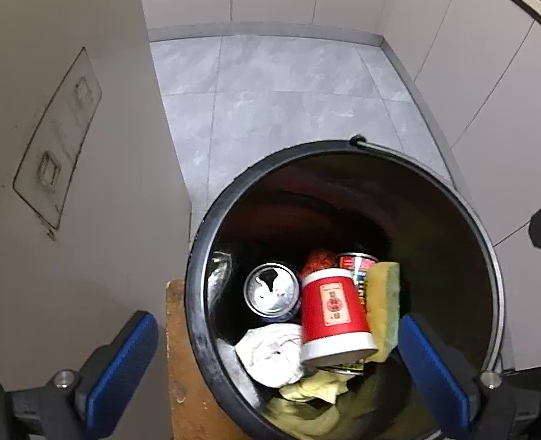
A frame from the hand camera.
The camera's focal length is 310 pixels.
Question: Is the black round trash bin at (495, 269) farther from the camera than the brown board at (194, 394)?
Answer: no

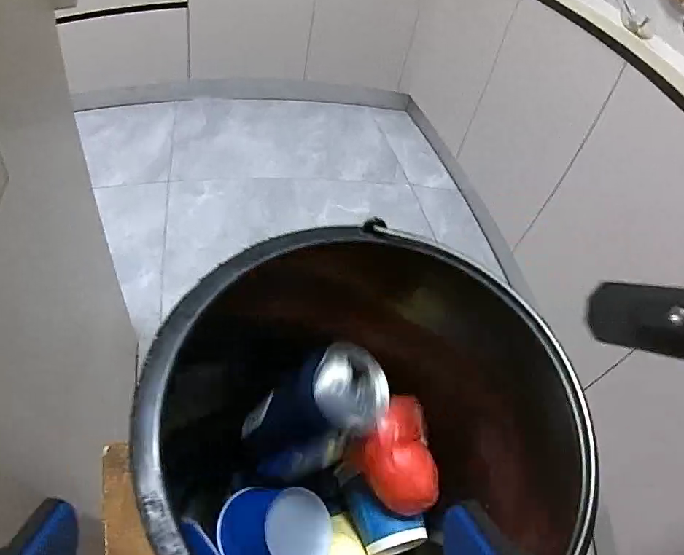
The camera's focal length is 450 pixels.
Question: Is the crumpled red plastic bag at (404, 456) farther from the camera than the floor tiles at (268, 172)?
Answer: no

